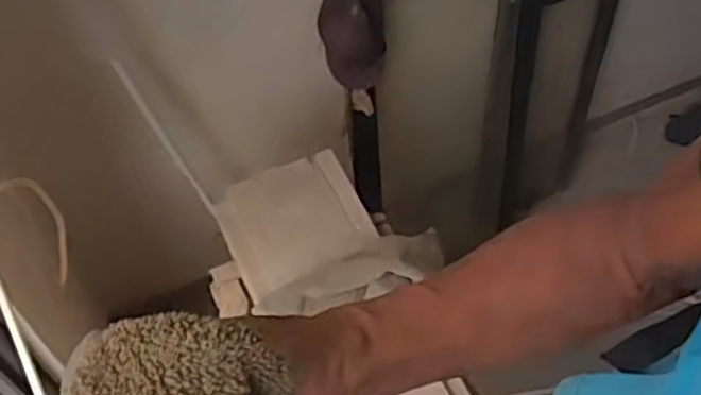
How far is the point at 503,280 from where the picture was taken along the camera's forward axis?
0.41 metres

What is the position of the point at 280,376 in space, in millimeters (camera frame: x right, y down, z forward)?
(-29, 74, 310)

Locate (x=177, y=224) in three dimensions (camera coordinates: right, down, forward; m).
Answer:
(-0.469, 0.074, 2.031)

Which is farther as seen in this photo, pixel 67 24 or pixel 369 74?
pixel 369 74

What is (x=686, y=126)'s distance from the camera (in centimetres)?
269.4

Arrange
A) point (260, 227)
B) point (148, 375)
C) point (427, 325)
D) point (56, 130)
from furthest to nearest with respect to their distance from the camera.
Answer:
1. point (56, 130)
2. point (260, 227)
3. point (427, 325)
4. point (148, 375)

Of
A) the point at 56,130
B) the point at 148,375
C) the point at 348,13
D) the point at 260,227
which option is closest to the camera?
the point at 148,375

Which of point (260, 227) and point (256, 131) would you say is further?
point (256, 131)

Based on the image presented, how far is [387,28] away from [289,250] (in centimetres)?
57.1

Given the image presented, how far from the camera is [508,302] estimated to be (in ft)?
1.35

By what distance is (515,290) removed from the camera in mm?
412

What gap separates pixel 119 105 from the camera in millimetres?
1681

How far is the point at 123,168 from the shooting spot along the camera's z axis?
6.117 feet

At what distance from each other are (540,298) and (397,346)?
0.09 metres

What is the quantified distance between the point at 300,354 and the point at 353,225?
1112mm

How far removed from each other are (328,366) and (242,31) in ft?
4.30

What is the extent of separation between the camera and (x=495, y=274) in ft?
1.34

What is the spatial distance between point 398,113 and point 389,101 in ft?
0.27

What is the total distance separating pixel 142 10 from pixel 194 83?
220 millimetres

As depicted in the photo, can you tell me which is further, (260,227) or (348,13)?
(348,13)

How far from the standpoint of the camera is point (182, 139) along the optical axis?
171.4 cm

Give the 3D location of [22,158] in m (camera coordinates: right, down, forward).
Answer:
(-0.770, -0.091, 1.757)

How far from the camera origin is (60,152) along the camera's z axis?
5.835ft
